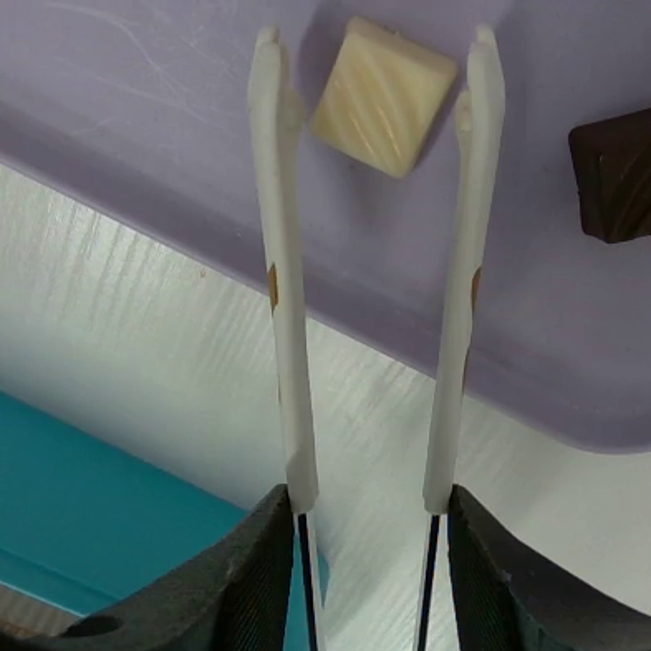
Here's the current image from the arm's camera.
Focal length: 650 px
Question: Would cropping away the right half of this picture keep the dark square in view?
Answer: no

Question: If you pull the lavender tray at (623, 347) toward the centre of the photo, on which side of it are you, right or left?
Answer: left

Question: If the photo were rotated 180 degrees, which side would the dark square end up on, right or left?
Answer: left

